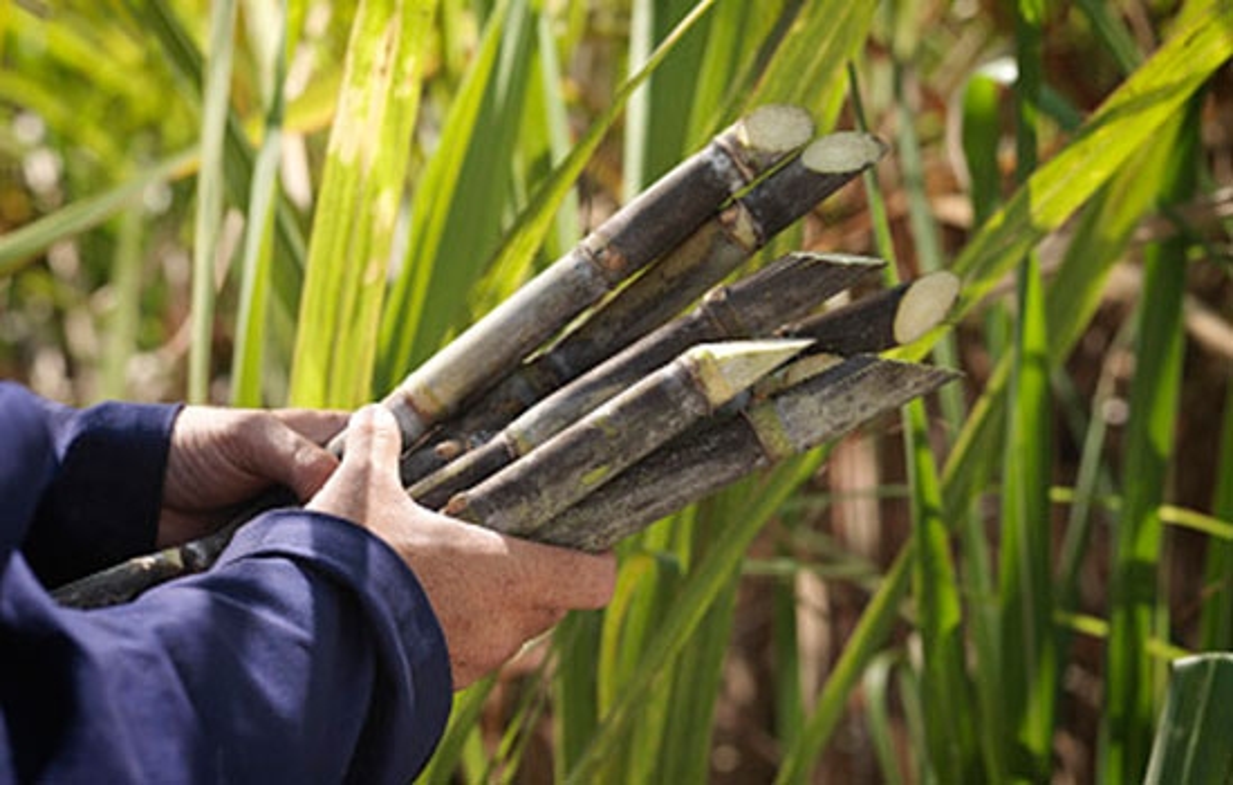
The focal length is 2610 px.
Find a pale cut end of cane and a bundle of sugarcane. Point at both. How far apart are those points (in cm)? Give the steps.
Pale cut end of cane: pixel (738, 364), depth ≈ 129.3 cm
Bundle of sugarcane: pixel (649, 368), depth ≈ 137.6 cm
Difference across the image ≈ 4.3 cm
Depth difference = 137.6 − 129.3 = 8.3 cm
Distance = √(difference across the image² + depth difference²) = √(4.3² + 8.3²) = 9.3 cm
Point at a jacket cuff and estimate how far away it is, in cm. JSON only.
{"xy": [377, 599], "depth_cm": 124.5}
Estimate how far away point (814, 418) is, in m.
1.343
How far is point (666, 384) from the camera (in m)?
1.312
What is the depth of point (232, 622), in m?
1.195
